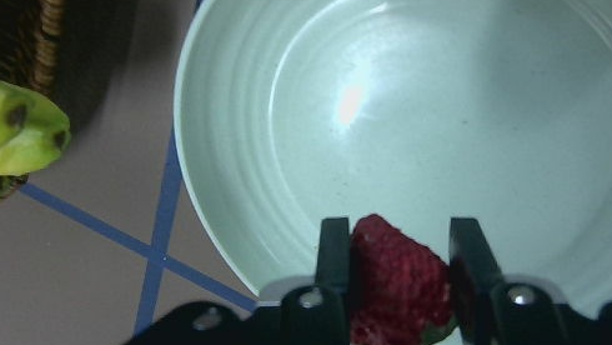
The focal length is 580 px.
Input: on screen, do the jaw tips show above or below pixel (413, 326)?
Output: Above
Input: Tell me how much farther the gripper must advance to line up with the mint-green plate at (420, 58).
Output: 2.3 inches
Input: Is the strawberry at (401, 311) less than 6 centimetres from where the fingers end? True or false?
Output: True
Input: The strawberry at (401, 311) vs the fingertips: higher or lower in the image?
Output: Lower
